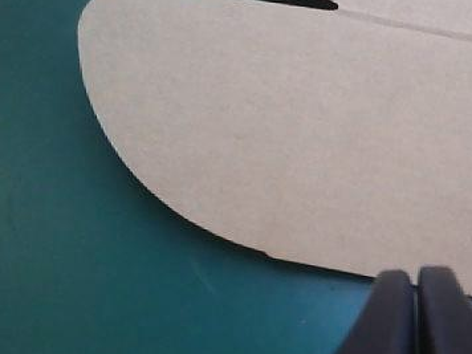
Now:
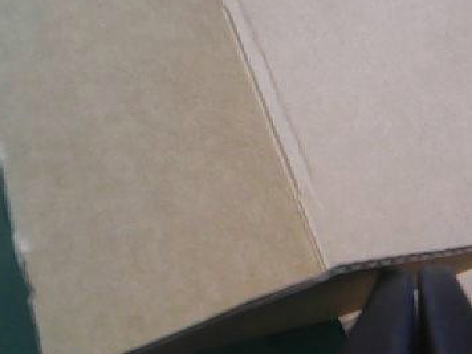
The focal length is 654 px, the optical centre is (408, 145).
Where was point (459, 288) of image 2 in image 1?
on the gripper
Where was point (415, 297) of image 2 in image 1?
on the gripper
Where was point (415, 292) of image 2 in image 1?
on the gripper
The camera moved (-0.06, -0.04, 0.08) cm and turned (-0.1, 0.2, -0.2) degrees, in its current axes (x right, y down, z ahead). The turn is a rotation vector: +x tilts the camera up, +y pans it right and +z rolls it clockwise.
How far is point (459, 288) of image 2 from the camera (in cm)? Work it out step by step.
Match in image 1: it moves with the camera, so can't triangulate
Estimated depth ≈ 10.6 cm
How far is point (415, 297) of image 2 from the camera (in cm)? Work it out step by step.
Match in image 1: it moves with the camera, so can't triangulate
Estimated depth ≈ 10.4 cm
